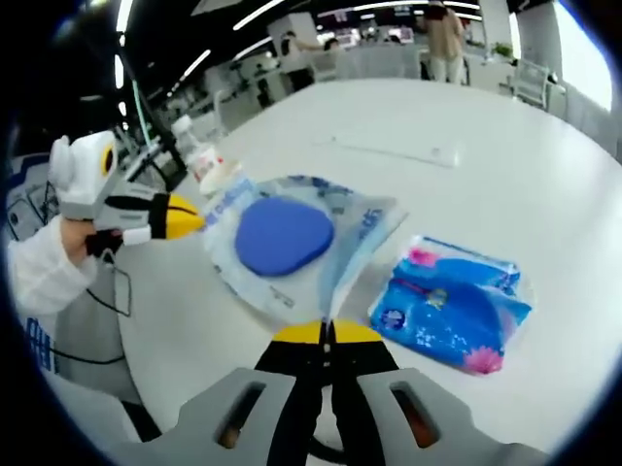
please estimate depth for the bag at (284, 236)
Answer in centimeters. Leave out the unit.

16.9

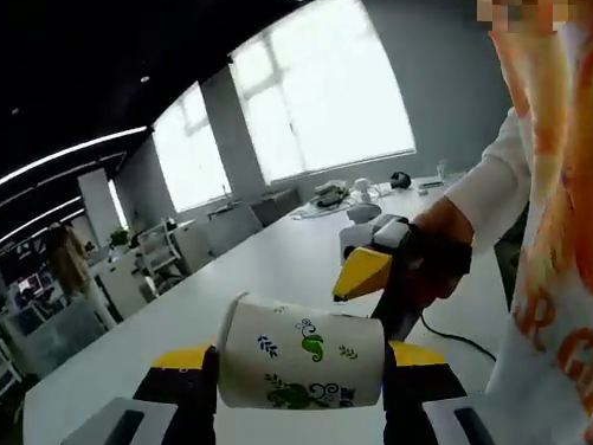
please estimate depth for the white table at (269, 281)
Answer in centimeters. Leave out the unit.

79.5

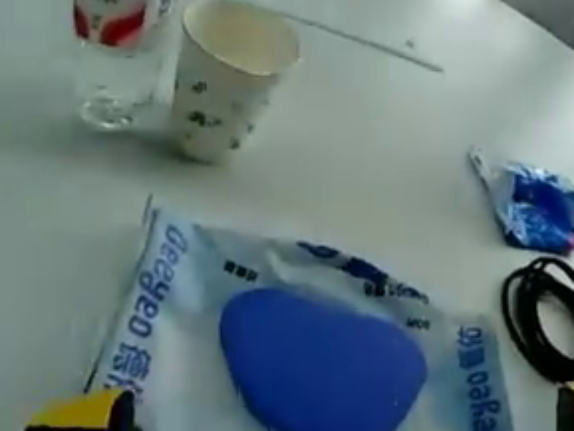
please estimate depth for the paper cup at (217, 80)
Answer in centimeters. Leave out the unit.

19.5

